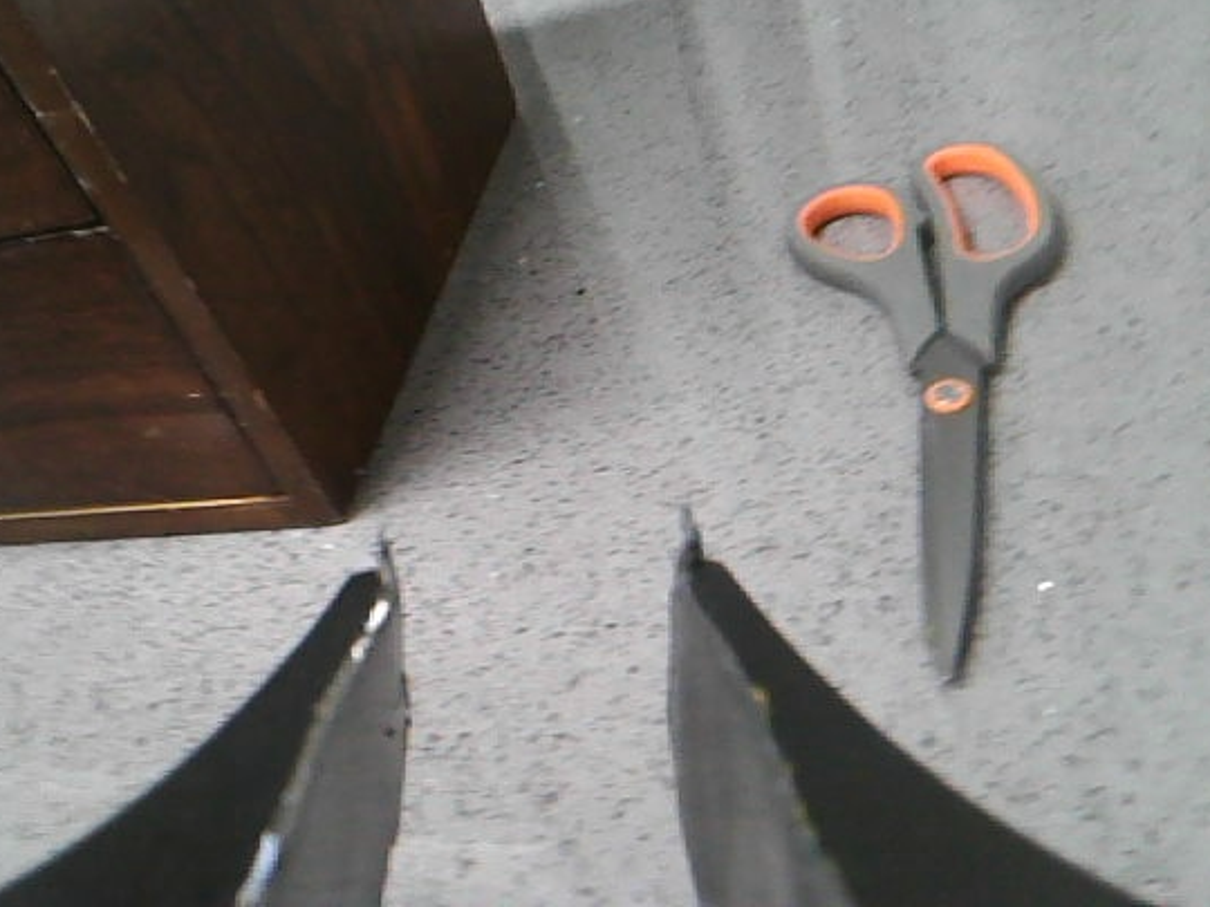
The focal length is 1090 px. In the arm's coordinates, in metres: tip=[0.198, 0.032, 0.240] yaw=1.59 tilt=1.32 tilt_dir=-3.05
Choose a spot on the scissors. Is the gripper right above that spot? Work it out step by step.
Scissors: pixel (942, 290)
Where the gripper would land: below the image
Offset right in the image ≈ 0.092 m
Offset up in the image ≈ 0.191 m
Image right, in the arm's axes = (cos(yaw), sin(yaw)) = (cos(1.59), sin(1.59)) = (-0.019, 1.000)
Image up, in the arm's axes = (-sin(yaw), cos(yaw)) = (-1.000, -0.019)
Move = offset right * image right + offset up * image up = 0.092 * (-0.019, 1.000) + 0.191 * (-1.000, -0.019) = (-0.193, 0.088) m
New position = tip + move = (0.198, 0.032) + (-0.193, 0.088) = (0.005, 0.120) m
Length of the move = sqrt((-0.193)^2 + 0.088^2) = 0.212 m
Lined up (within 0.02 m)? 0.212 >= 0.02, so no
